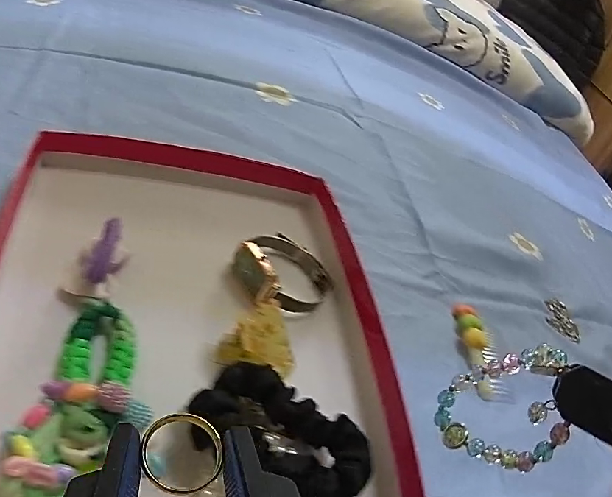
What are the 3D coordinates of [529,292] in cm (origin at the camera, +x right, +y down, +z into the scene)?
(24.1, 3.5, 44.3)

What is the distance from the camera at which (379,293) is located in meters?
0.33

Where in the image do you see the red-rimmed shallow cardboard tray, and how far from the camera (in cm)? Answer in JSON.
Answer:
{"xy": [372, 328], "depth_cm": 26.4}

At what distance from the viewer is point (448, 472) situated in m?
0.24

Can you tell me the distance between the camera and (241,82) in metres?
0.47

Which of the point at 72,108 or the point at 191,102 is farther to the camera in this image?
the point at 191,102

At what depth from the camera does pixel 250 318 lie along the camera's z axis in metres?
0.23

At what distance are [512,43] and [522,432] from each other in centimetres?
106.3

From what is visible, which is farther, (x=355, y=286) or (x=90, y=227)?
(x=355, y=286)

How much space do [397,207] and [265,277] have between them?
20.1 centimetres

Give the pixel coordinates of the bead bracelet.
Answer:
(496, 422)

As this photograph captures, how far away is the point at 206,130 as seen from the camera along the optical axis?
38.3 centimetres

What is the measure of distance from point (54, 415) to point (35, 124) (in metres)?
0.26

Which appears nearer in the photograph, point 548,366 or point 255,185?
point 548,366

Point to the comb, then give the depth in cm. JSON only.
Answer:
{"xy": [478, 348], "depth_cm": 32.2}

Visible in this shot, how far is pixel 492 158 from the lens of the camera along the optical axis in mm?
664

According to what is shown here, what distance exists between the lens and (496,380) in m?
0.32

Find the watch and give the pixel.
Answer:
[279,275]

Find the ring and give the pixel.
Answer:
(183, 455)

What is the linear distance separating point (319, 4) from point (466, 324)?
27.95 inches

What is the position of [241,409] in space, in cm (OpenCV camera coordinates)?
(-2.6, 6.8, 18.2)

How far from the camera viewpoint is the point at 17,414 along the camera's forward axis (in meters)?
0.16
